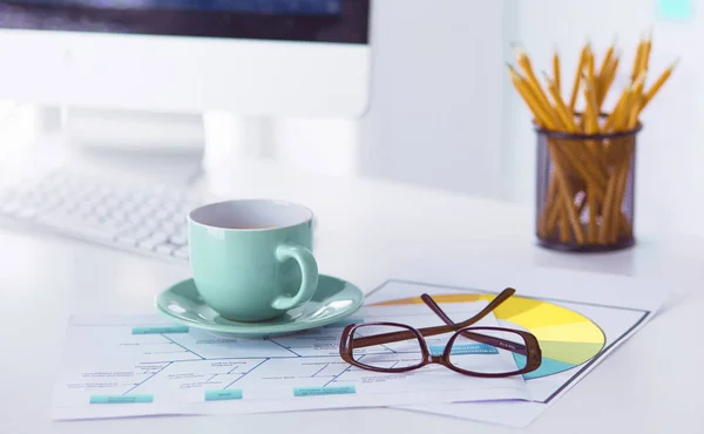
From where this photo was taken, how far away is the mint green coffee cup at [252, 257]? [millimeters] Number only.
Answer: 1019
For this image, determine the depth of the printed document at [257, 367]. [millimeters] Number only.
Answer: 974
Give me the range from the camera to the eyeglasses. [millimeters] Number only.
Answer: 1001
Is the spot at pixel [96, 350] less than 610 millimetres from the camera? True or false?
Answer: False.
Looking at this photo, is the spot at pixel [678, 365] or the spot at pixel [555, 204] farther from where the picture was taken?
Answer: spot at pixel [555, 204]
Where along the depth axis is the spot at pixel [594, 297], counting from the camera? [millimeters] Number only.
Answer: 1128
